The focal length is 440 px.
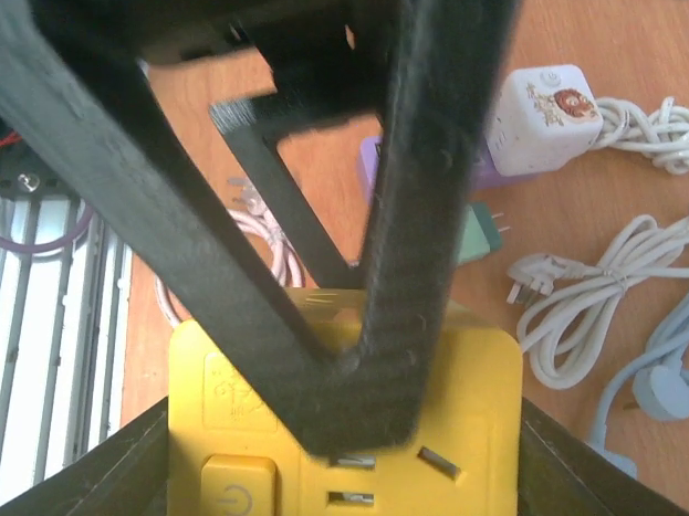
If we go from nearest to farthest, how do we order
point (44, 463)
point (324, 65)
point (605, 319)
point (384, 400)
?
point (384, 400)
point (324, 65)
point (44, 463)
point (605, 319)

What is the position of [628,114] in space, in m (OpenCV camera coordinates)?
(0.236, -0.120, 0.361)

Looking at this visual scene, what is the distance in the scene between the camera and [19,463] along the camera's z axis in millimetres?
283

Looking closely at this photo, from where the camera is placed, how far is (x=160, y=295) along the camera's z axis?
320 millimetres

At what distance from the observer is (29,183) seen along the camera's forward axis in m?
0.33

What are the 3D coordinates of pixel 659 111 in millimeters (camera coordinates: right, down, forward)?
(266, -124, 366)

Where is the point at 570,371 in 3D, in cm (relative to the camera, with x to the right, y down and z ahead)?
(16.3, 8.2, 31.4)

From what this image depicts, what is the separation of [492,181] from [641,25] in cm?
26.7

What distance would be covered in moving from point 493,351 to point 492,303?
289 mm

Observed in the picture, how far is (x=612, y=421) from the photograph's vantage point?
32.4cm

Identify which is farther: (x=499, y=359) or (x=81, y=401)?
(x=81, y=401)

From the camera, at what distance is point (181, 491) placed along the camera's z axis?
0.237ft

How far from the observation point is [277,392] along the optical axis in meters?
0.06

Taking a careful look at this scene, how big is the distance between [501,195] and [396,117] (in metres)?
0.35

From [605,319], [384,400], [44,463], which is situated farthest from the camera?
[605,319]

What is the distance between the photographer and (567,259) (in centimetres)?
36.0

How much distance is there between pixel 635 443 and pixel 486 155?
0.24 meters

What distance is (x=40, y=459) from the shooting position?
0.933ft

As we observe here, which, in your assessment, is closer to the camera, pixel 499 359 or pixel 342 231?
pixel 499 359

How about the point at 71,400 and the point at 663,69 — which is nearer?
the point at 71,400

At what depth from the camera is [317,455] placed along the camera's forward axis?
0.06 meters

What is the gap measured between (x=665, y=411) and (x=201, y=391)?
0.33 metres

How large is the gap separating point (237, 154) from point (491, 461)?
11.0cm
